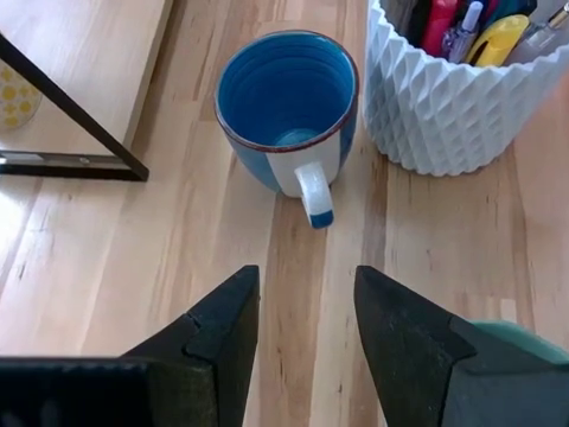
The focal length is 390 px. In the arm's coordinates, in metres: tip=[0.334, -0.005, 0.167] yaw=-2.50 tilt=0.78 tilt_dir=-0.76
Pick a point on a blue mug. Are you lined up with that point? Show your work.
Blue mug: pixel (289, 104)
Going straight down, the gripper lands at: (334, 343)
Offset right in the picture ≈ -0.021 m
Offset up in the picture ≈ 0.163 m
Picture right, in the arm's axes = (cos(yaw), sin(yaw)) = (cos(-2.50), sin(-2.50)) = (-0.801, -0.598)
Picture up, in the arm's axes = (-sin(yaw), cos(yaw)) = (0.598, -0.801)
Move = offset right · picture right + offset up · picture up = -0.021 · (-0.801, -0.598) + 0.163 · (0.598, -0.801) = (0.114, -0.118) m
Target = tip + move = (0.334, -0.005) + (0.114, -0.118) = (0.448, -0.123) m
Distance to move = √(0.114² + (-0.118)²) = 0.164 m
Lined up (within 0.02 m)? 0.164 ≥ 0.02, so no
